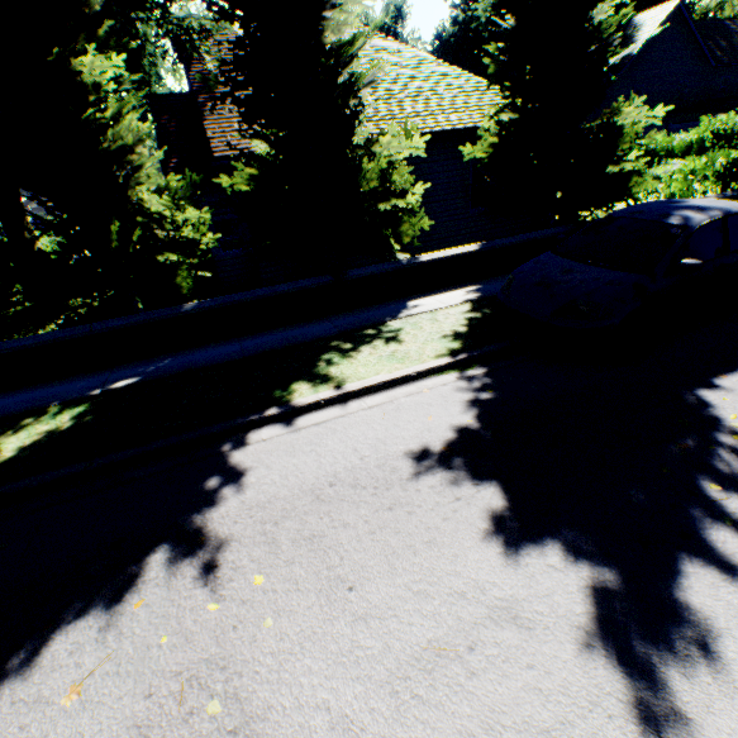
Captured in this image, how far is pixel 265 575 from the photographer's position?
319cm

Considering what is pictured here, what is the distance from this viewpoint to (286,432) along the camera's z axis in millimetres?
4923

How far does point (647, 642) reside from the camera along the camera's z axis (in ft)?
8.23

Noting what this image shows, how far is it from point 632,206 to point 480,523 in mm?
5957

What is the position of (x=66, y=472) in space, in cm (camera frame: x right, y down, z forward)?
(-339, 116, 449)

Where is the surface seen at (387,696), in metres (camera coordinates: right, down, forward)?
(0.10, 1.88, 2.39)

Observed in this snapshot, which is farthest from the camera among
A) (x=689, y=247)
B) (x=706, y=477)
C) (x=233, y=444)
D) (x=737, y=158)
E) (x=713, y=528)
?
(x=737, y=158)

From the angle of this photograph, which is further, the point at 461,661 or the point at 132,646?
the point at 132,646

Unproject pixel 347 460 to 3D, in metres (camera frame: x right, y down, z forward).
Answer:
(-0.24, 0.96, 4.32)

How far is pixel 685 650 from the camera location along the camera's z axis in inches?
96.7

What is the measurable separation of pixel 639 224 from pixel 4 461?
9018 millimetres

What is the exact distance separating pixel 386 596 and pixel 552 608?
109 cm

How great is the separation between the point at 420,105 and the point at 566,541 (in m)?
13.0

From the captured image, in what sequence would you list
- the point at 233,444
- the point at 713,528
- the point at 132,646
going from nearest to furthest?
the point at 132,646 < the point at 713,528 < the point at 233,444

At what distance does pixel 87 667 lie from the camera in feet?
8.88

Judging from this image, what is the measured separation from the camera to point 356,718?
7.61 ft

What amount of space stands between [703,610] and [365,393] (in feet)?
12.4

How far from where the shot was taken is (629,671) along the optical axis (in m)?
2.39

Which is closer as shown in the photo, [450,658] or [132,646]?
[450,658]

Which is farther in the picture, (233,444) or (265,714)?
(233,444)

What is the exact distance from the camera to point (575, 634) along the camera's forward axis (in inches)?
102

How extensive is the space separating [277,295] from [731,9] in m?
60.5

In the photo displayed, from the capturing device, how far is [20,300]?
46.2ft
